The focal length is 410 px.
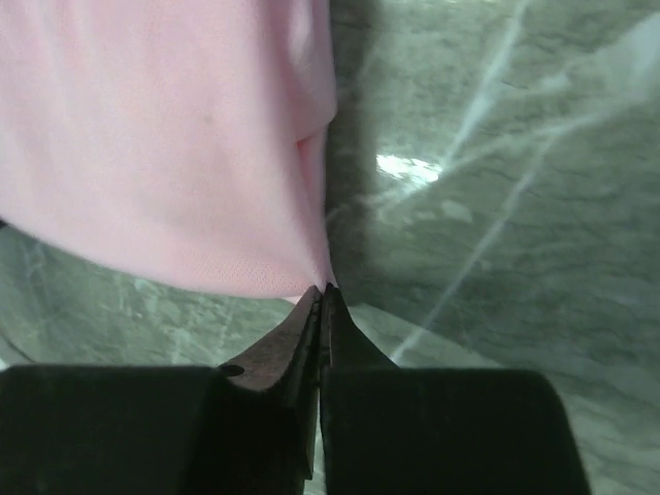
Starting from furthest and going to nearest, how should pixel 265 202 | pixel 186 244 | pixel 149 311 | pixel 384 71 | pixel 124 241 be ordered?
pixel 149 311 → pixel 124 241 → pixel 186 244 → pixel 265 202 → pixel 384 71

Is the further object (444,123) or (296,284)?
(296,284)

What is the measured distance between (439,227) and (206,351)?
173 mm

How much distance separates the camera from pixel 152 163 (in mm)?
156

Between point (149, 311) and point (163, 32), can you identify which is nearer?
point (163, 32)

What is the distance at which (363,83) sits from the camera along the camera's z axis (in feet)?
0.377

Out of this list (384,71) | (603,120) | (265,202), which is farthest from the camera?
(265,202)

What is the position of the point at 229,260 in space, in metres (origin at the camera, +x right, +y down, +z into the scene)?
(-0.043, 0.006, 0.159)

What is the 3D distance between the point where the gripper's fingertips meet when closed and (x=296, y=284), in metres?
0.011

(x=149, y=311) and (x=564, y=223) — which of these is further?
(x=149, y=311)

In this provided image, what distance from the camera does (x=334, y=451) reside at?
3.0cm

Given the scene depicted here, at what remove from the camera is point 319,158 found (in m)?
0.130

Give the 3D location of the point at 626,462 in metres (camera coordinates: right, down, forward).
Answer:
(0.089, 0.067, 0.124)

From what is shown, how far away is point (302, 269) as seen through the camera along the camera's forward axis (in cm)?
14.4

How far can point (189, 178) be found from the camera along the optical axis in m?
0.149

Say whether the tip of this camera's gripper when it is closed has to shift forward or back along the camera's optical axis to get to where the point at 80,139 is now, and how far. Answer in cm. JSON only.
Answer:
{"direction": "forward", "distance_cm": 2.4}

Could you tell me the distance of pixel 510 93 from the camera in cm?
9.7

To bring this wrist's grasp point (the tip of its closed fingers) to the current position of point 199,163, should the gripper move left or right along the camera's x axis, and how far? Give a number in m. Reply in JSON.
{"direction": "left", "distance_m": 0.044}

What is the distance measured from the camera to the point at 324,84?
117 millimetres

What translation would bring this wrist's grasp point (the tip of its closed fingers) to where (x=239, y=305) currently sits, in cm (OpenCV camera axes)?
(-4.3, 1.1, 5.0)

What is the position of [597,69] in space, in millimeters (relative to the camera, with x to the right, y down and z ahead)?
(56, -38, 86)

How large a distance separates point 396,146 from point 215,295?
131 mm

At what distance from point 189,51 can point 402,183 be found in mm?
77

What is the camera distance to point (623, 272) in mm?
101

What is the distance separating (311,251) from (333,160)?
3.1 centimetres

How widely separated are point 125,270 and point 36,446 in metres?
0.190

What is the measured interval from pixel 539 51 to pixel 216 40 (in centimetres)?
8.6
